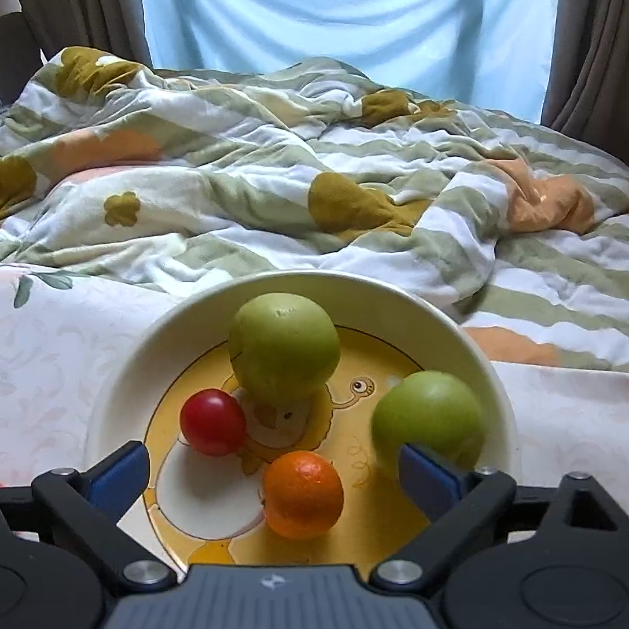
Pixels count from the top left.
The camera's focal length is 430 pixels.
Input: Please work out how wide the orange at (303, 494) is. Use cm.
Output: Probably around 3.2 cm.
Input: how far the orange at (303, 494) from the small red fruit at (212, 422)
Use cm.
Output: Roughly 5.8 cm.
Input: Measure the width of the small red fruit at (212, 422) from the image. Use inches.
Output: roughly 1.2 in
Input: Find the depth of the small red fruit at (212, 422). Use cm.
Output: I'd estimate 19.3 cm.
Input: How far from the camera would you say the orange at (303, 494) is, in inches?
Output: Around 6.2 in.
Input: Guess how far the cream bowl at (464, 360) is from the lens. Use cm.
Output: Looks like 20.1 cm.
